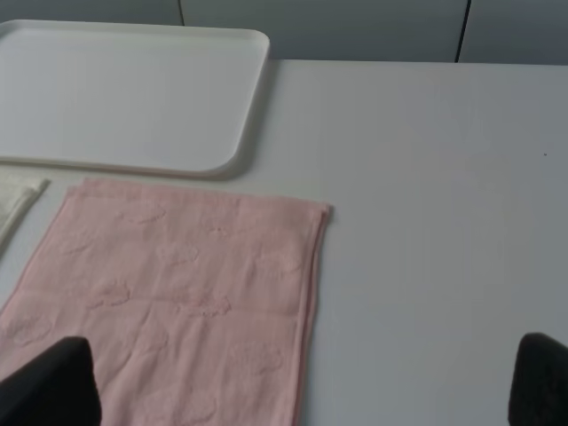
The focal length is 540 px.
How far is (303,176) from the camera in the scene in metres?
0.526

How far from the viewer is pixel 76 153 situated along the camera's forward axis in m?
0.556

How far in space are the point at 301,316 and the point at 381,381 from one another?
0.249ft

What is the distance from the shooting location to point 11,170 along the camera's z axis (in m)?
0.538

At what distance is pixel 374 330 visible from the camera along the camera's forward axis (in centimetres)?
41.6

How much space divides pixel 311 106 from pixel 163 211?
20.8cm

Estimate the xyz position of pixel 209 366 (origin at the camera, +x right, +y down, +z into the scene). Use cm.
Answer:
(-5.7, 11.0, 39.6)

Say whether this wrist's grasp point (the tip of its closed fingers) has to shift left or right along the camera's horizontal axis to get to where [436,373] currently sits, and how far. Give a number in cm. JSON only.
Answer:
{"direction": "right", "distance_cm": 10.6}

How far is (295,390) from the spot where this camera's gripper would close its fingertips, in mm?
279

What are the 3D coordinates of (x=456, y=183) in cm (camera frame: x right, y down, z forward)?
(16.2, -3.1, 51.7)

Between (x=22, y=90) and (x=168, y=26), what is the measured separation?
7.61 inches

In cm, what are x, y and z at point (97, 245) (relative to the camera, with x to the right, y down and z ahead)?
(-16.4, 2.6, 47.0)

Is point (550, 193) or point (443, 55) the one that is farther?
point (443, 55)

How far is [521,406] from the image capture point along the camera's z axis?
0.124 metres

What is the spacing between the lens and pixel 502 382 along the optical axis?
391 mm

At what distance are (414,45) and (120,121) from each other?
387mm

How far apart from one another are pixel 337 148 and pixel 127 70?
28.4 cm

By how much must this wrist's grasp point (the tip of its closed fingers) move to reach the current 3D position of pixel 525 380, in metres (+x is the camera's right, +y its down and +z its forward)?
(0.051, 0.007, 0.002)

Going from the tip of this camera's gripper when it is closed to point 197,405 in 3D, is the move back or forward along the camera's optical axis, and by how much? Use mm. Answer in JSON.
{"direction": "forward", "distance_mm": 258}

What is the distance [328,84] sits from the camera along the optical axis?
619 mm

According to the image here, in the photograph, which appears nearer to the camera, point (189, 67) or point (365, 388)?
point (365, 388)

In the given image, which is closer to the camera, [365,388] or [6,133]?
[365,388]

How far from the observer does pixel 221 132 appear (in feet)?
1.887

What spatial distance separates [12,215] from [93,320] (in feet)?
0.483

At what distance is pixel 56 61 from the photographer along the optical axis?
0.668 meters
